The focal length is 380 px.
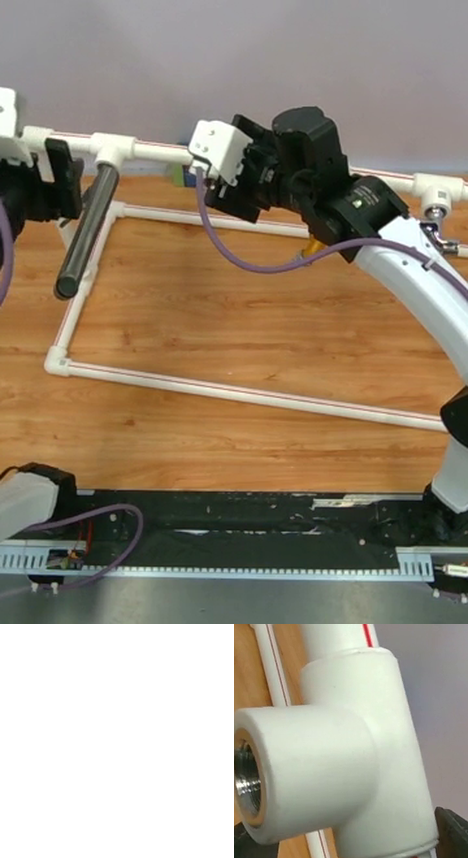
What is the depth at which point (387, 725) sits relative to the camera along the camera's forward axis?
116 millimetres

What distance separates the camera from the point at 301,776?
0.097 meters

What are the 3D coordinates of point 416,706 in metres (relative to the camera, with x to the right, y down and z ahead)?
(0.101, -0.052, 0.584)

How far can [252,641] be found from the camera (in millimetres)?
561

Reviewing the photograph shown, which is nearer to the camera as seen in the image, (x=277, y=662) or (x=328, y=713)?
(x=328, y=713)

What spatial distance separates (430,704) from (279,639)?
0.804ft

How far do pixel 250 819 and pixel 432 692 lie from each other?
0.484 m

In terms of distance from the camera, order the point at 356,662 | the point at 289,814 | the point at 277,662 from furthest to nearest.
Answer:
the point at 277,662
the point at 356,662
the point at 289,814

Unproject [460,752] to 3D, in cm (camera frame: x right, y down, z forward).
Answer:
(15.8, 1.7, 54.7)

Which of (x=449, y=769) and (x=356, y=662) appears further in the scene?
(x=449, y=769)

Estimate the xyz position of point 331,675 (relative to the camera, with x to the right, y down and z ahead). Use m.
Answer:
(-0.006, -0.020, 0.117)

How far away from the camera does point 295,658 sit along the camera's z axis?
1.961 ft

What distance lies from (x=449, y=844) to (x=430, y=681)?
18.05 inches

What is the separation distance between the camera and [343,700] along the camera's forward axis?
0.115 metres

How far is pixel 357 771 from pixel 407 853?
0.095ft

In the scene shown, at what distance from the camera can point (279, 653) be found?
559 mm

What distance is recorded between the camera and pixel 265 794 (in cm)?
9.6

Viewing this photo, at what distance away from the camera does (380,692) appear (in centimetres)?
11.8

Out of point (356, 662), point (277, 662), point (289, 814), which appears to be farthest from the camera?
point (277, 662)

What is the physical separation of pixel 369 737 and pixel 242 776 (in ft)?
0.126

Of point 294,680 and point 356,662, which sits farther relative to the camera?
point 294,680

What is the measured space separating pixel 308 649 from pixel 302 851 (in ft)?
1.427

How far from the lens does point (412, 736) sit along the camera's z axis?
122mm
